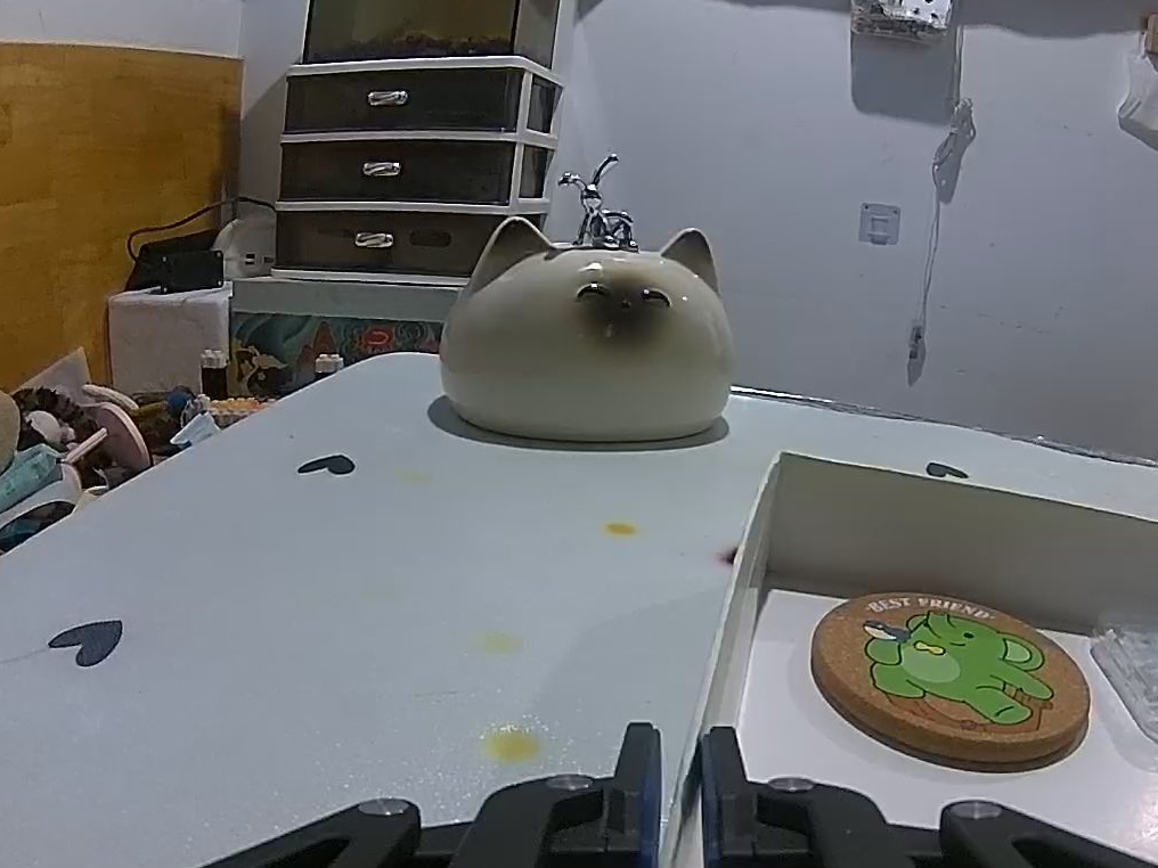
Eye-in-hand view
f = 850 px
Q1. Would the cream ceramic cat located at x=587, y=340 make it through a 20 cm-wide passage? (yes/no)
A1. yes

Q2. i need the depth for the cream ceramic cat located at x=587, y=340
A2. about 45.3 cm

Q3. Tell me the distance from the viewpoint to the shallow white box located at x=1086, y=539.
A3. about 32.4 cm

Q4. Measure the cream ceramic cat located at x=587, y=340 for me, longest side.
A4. about 16.9 cm

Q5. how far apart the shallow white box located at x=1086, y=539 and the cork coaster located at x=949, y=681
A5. about 10.8 cm

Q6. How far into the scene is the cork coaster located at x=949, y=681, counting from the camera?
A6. about 26.7 cm

